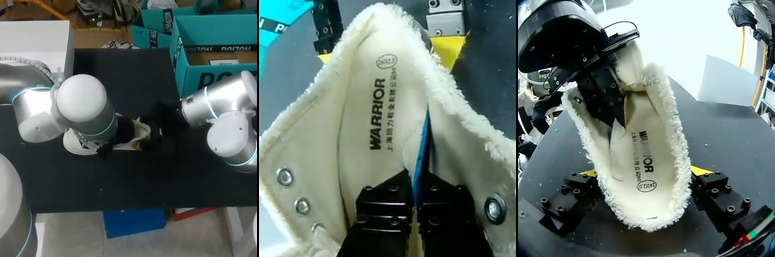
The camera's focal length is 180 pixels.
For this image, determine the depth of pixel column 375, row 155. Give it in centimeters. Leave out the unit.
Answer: 11.1
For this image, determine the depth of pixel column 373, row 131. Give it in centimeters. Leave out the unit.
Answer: 11.1
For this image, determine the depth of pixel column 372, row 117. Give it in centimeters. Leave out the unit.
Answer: 11.1
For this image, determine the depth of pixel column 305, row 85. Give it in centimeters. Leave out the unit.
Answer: 22.1
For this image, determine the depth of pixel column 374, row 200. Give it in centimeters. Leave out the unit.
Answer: 7.9
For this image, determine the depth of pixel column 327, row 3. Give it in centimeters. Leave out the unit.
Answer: 12.7
